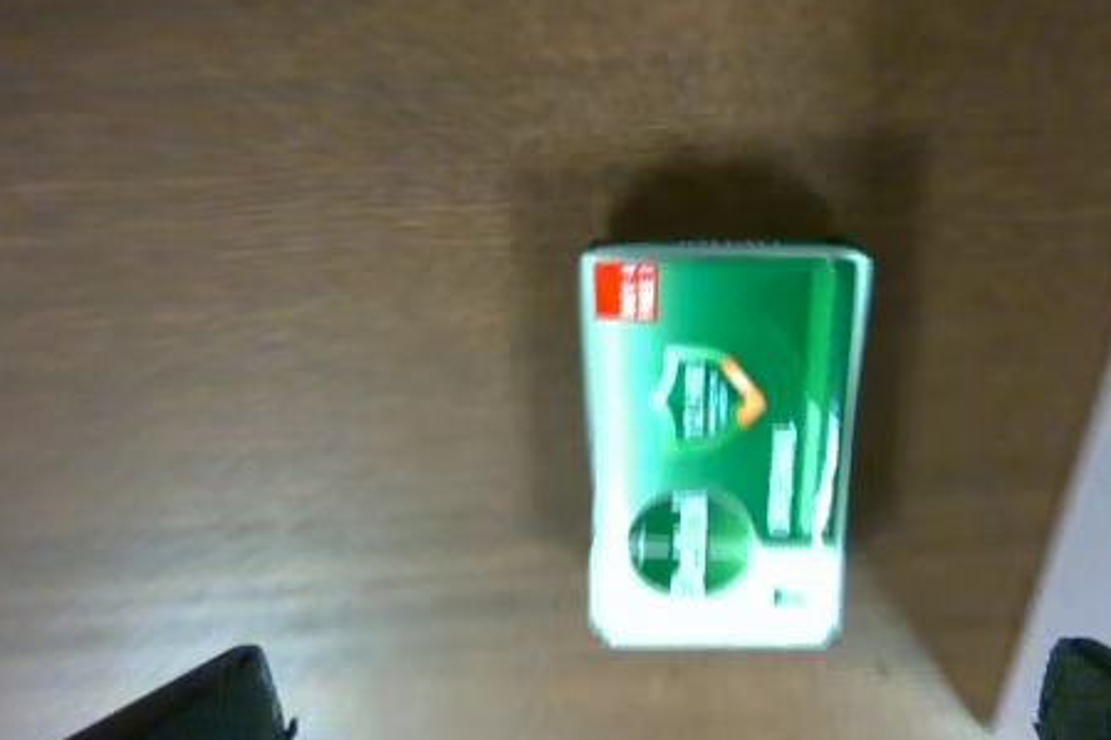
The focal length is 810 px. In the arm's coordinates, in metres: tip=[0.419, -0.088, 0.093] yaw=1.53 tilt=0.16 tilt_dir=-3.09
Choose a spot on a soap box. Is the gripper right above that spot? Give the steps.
Soap box: pixel (718, 441)
Spot straight below the gripper: (673, 463)
Offset right in the image: about 0.009 m
Offset up in the image: about 0.004 m
Image right, in the arm's axes = (cos(yaw), sin(yaw)) = (cos(1.53), sin(1.53)) = (0.041, 0.999)
Image up, in the arm's axes = (-sin(yaw), cos(yaw)) = (-0.999, 0.041)
Move = offset right * image right + offset up * image up = 0.009 * (0.041, 0.999) + 0.004 * (-0.999, 0.041) = (-0.004, 0.009) m
Goal = tip + move = (0.419, -0.088) + (-0.004, 0.009) = (0.415, -0.079) m
Distance to move = sqrt((-0.004)^2 + 0.009^2) = 0.010 m
Lined up (within 0.02 m)? 0.010 < 0.02, so yes
